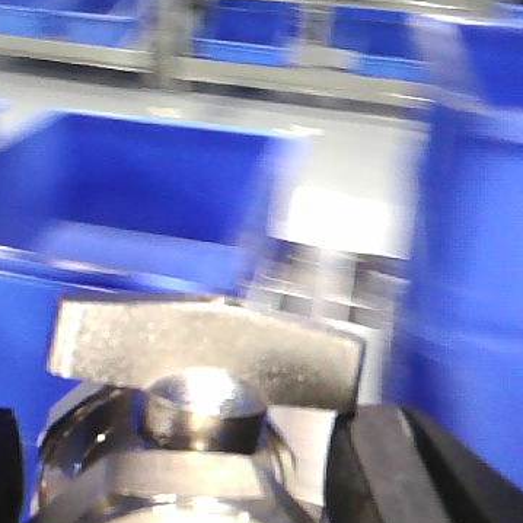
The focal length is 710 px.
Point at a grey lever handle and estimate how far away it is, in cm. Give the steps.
Location: (126, 341)
Endpoints: (56, 328), (360, 364)
Apparent size = √((360 − 56)² + (364 − 328)²) = 306 px
Real size ≈ 4.9 cm
Distance = focal length × real size ÷ apparent size = 710 × 4.9 ÷ 306 = 11.4 cm
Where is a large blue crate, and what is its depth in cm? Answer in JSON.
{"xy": [139, 204], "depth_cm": 93.4}
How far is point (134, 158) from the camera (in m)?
0.92
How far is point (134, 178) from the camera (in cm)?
92.7
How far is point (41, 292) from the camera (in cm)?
52.4
